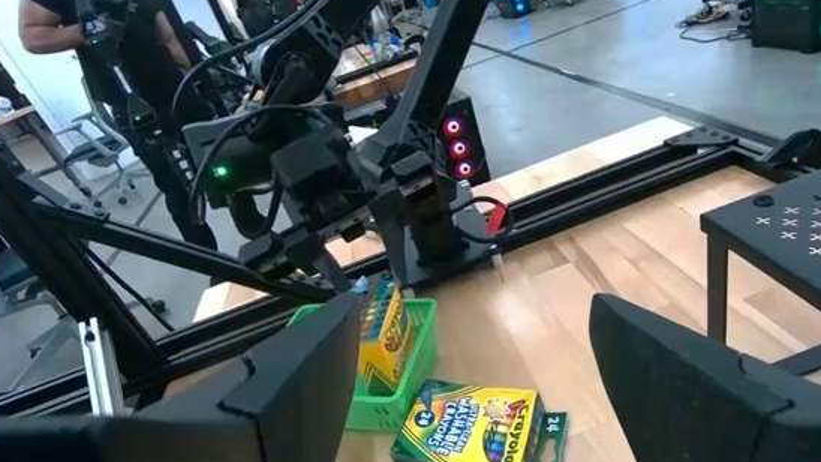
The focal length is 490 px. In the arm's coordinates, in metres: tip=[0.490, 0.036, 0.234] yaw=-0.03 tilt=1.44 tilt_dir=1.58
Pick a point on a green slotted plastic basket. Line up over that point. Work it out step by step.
Green slotted plastic basket: pixel (379, 413)
Where the gripper would land: below the picture
Offset right in the picture ≈ -0.126 m
Offset up in the picture ≈ 0.181 m
Picture right, in the arm's axes = (cos(yaw), sin(yaw)) = (cos(-0.03), sin(-0.03)) = (1.000, -0.030)
Picture up, in the arm's axes = (-sin(yaw), cos(yaw)) = (0.030, 1.000)
Move = offset right · picture right + offset up · picture up = -0.126 · (1.000, -0.030) + 0.181 · (0.030, 1.000) = (-0.121, 0.185) m
New position = tip + move = (0.490, 0.036) + (-0.121, 0.185) = (0.369, 0.221) m
Length of the move = √((-0.121)² + 0.185²) = 0.221 m
Lined up before the move (within 0.02 m)? 0.221 ≥ 0.02, so no
